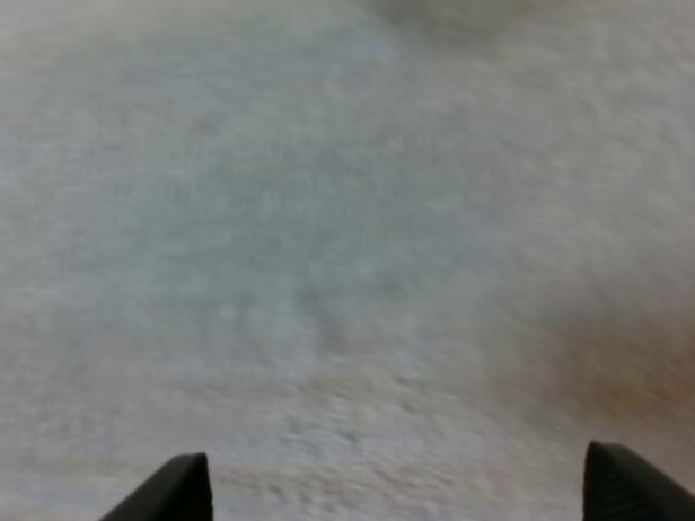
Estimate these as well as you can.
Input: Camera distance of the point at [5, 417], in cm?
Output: 38.4 centimetres
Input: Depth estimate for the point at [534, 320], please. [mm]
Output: 287 millimetres
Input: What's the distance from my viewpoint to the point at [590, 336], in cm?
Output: 27.9 centimetres
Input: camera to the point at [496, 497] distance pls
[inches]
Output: 11.3 inches
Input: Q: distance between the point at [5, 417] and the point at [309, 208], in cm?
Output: 21.1 centimetres
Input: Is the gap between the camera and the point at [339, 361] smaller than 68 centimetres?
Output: yes
